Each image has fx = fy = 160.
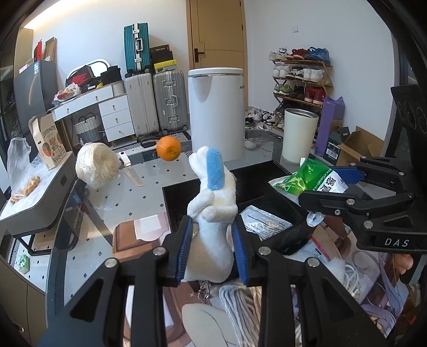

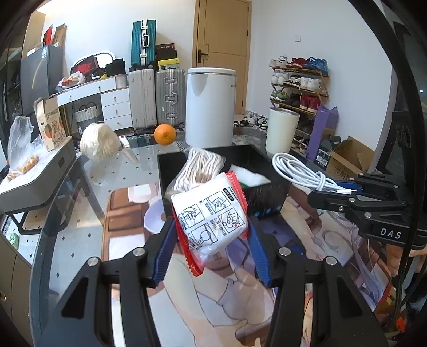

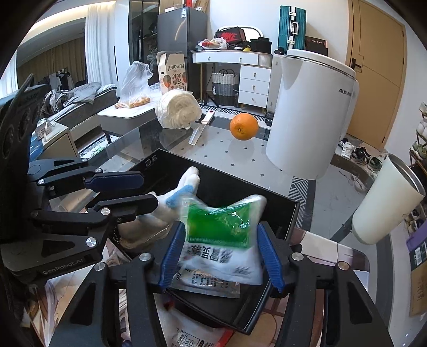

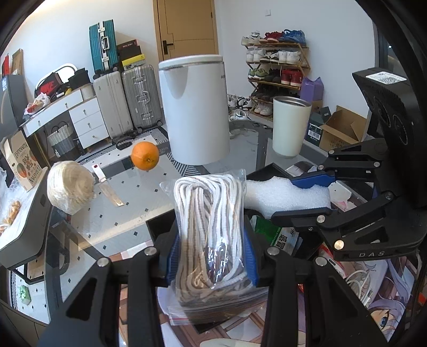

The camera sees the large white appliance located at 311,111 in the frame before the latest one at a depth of 0.207 metres.
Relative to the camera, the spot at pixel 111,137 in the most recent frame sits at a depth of 1.517 metres.
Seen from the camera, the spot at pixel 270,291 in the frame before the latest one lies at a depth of 0.084 metres.
